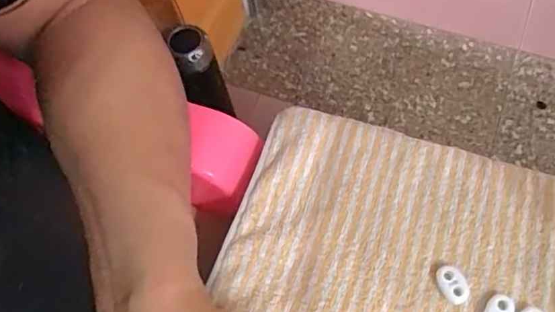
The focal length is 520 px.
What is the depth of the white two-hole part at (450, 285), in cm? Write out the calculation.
Opposite edges: (440, 266), (464, 302)
Real size: about 2.5 cm
Apparent size = sqrt((464 - 440)^2 + (302 - 266)^2) = 43 px
Distance from the camera = focal length * real size / apparent size = 520 * 2.5 / 43 = 30.2 cm
